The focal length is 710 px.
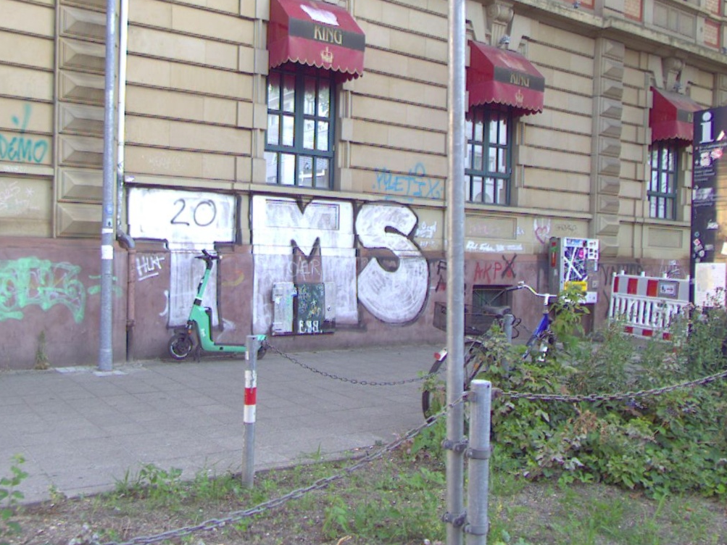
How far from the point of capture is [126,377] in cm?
659

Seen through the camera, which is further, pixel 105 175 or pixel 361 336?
pixel 361 336

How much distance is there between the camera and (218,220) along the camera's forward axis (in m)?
8.42

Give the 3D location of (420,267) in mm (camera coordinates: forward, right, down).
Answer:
(10349, 773, -71)

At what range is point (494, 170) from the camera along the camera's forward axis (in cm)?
1165

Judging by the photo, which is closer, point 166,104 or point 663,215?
point 166,104

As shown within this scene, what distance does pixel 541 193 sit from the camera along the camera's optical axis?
12212 millimetres

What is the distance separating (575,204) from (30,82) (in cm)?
914

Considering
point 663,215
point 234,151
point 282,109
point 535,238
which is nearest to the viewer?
point 234,151

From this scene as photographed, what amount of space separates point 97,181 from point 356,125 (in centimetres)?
374

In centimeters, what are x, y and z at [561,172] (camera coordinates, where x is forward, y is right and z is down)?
(1252, 326, -163)

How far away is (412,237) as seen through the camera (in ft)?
34.1

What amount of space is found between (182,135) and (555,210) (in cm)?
683

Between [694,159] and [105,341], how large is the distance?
20.2 feet

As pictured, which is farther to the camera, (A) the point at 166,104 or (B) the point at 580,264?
(B) the point at 580,264

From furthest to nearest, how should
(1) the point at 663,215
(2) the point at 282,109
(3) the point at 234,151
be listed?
(1) the point at 663,215
(2) the point at 282,109
(3) the point at 234,151

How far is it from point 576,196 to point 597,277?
54.9 inches

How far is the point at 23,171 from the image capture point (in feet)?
22.8

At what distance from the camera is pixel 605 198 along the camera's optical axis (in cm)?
1295

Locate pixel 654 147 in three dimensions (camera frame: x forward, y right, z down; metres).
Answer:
(14.39, 5.45, -2.29)

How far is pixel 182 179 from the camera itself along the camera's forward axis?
8000 millimetres

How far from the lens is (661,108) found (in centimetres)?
1375

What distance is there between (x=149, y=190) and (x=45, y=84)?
60.8 inches
